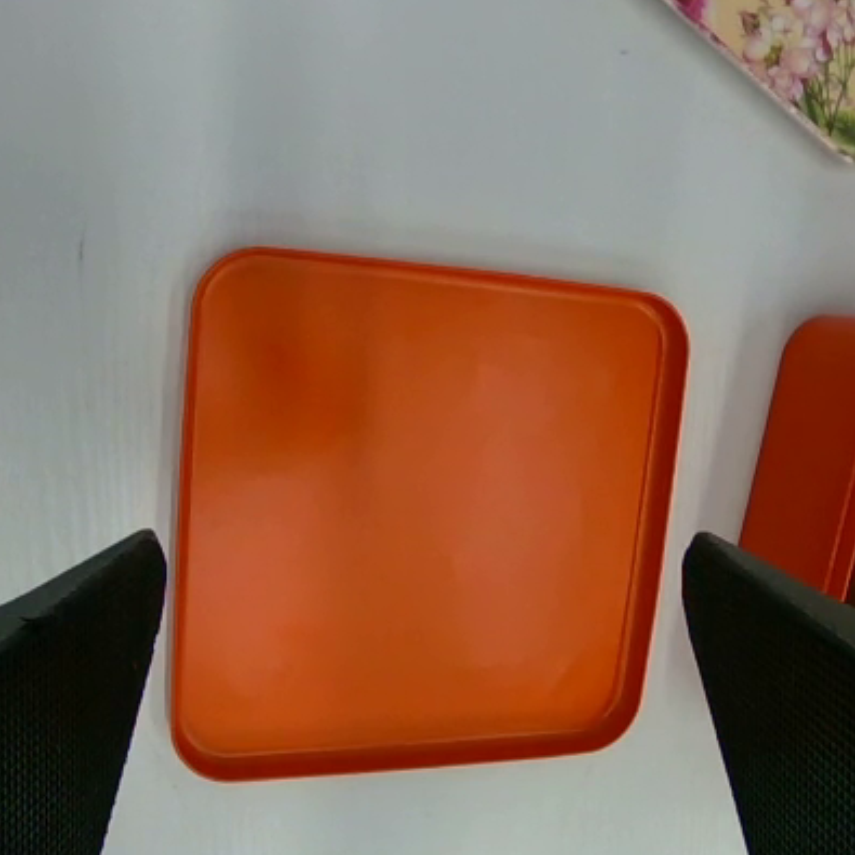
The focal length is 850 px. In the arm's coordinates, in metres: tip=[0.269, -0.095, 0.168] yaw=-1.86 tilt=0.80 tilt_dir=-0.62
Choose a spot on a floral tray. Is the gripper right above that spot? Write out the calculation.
Floral tray: pixel (825, 14)
Spot straight below the gripper: (285, 449)
Offset right in the picture ~ 0.212 m
Offset up in the picture ~ 0.164 m
Picture right, in the arm's axes = (cos(yaw), sin(yaw)) = (cos(-1.86), sin(-1.86)) = (-0.285, -0.958)
Picture up, in the arm's axes = (-sin(yaw), cos(yaw)) = (0.958, -0.285)
Move = offset right * picture right + offset up * picture up = 0.212 * (-0.285, -0.958) + 0.164 * (0.958, -0.285) = (0.097, -0.250) m
Goal = tip + move = (0.269, -0.095) + (0.097, -0.250) = (0.366, -0.345) m
Distance to move = sqrt(0.097**2 + (-0.250)**2) = 0.268 m
Lined up (within 0.02 m)? 0.268 >= 0.02, so no
